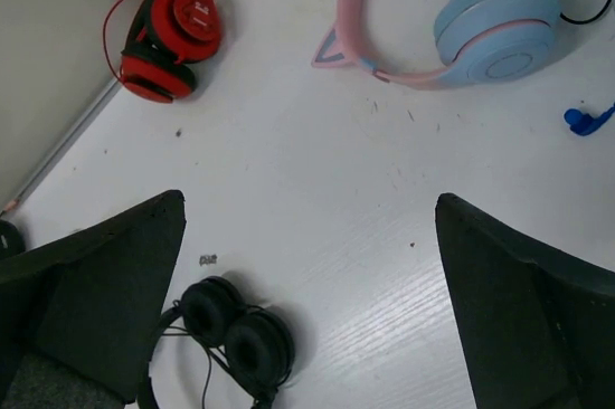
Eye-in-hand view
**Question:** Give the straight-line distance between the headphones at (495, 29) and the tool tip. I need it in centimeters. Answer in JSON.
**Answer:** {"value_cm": 21.1}

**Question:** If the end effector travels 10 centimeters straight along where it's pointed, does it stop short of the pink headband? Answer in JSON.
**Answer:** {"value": true}

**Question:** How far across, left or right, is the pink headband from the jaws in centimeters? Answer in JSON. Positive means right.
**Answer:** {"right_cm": 2.3}

